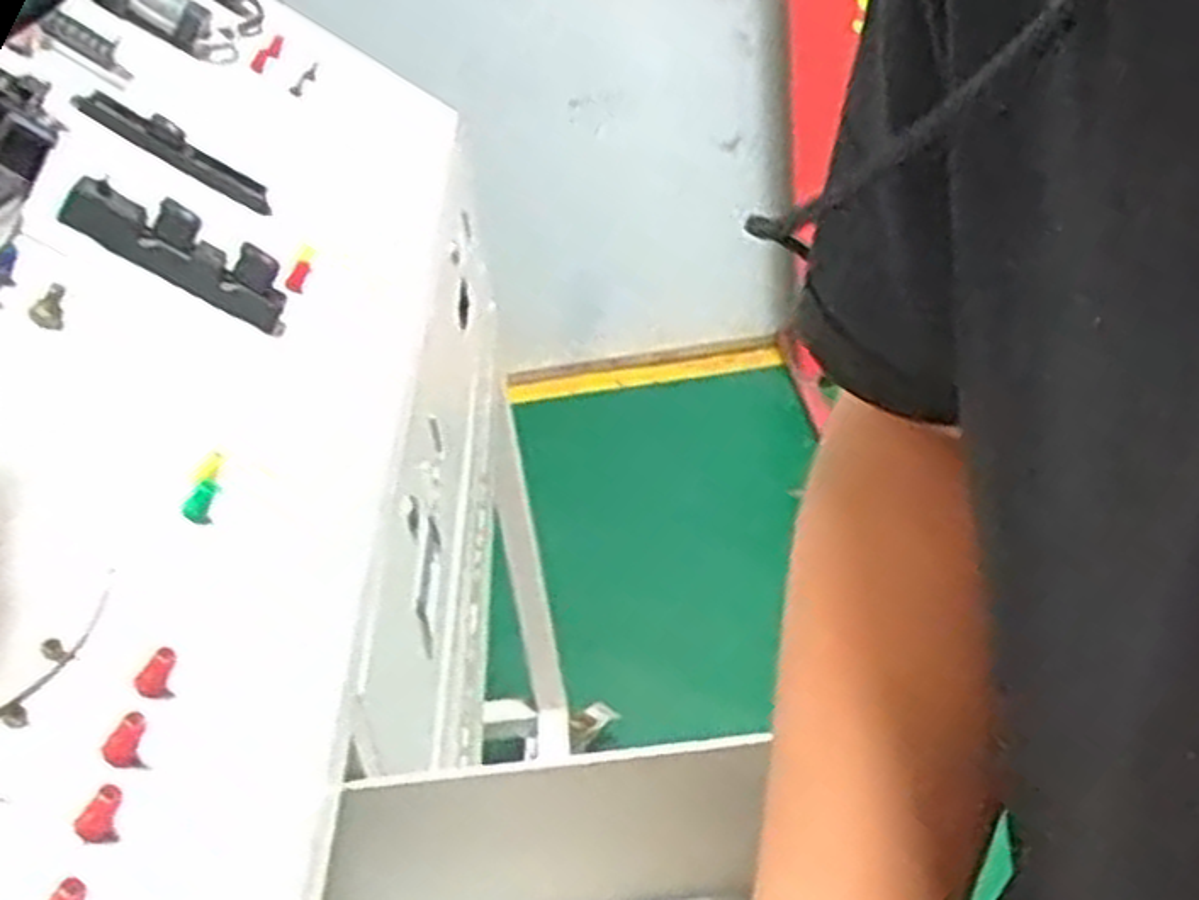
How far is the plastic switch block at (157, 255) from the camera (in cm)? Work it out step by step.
Endpoints: (70, 189), (286, 303)
Actual size ≈ 15.0 cm
Size in the image = √((286 - 70)² + (303 - 189)²) = 244 px
Focal length ≈ 1230 px
Depth = focal length · actual size / size in the image = 1230 · 15.0 / 244 = 75.6 cm
